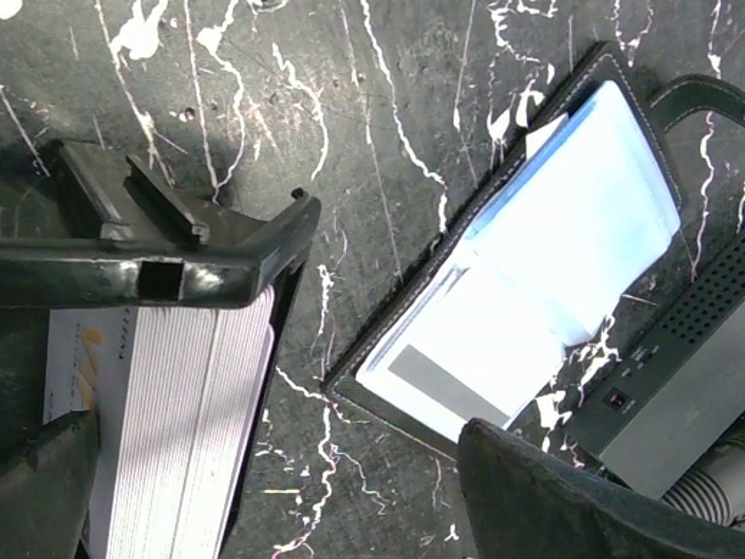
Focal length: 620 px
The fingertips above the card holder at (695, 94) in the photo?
No
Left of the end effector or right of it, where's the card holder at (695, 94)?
Right
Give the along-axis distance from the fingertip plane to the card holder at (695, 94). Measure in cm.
14.2 centimeters
